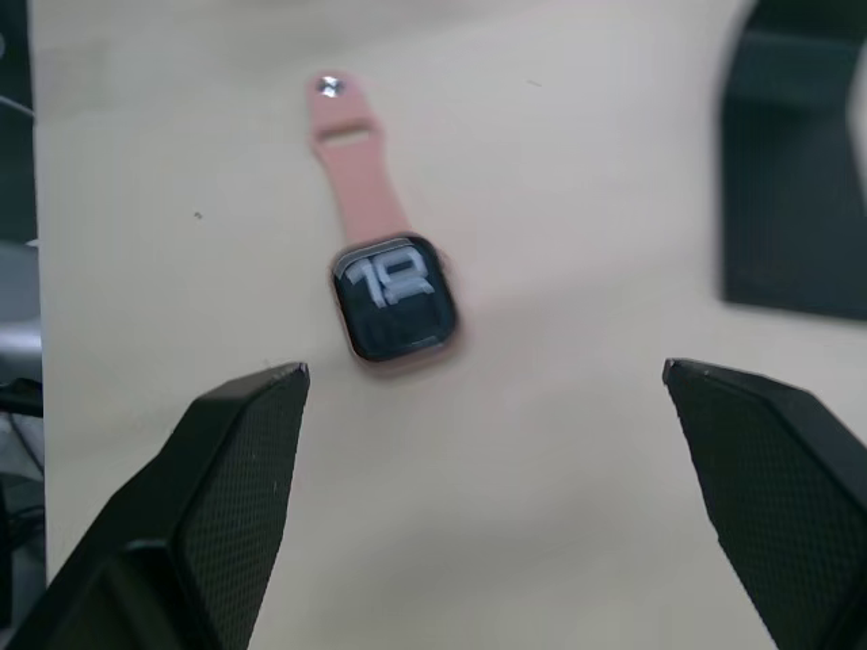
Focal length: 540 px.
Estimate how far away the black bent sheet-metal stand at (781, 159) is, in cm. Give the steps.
Physical span ~ 5.0 cm
Edge pixels: (722, 159), (856, 159)
Span in the image = 856 - 722 = 134 px
Depth = focal length * physical span / span in the image = 540 * 5.0 / 134 = 20.1 cm
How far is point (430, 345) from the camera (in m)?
0.157
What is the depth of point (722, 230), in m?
0.182
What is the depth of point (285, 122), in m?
0.211
